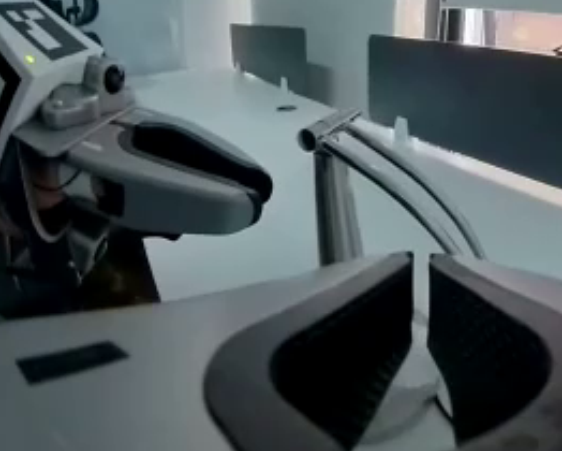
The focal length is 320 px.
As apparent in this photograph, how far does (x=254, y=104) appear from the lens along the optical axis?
3.627 feet

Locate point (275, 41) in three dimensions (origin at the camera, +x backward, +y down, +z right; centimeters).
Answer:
(-115.3, -67.8, -6.2)

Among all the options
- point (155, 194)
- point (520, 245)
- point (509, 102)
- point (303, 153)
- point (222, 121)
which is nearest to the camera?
point (155, 194)

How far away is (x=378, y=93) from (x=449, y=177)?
315 mm

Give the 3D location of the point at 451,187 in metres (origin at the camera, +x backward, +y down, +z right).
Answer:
(-0.543, -0.054, 0.303)

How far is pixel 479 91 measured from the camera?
487 millimetres

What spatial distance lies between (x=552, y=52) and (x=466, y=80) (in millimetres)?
584

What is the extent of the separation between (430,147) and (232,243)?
1.582 feet

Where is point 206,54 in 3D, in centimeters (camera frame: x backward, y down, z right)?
(-186.6, -95.9, -50.2)

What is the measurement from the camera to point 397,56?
637 millimetres

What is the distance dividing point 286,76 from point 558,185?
1023 mm

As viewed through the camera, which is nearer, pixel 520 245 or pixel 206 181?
pixel 206 181

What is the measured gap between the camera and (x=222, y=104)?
1.133 meters

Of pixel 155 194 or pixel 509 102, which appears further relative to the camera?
pixel 509 102

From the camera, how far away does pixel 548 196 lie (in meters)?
0.453

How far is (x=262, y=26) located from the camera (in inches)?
47.58

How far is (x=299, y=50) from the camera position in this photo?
1.029m

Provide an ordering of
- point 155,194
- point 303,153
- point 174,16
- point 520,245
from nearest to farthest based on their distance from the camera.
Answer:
1. point 155,194
2. point 520,245
3. point 303,153
4. point 174,16

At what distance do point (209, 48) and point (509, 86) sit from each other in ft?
6.038

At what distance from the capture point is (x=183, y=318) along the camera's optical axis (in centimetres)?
8.3

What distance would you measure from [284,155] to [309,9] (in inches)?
33.77

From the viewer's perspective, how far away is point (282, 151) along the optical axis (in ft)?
2.493
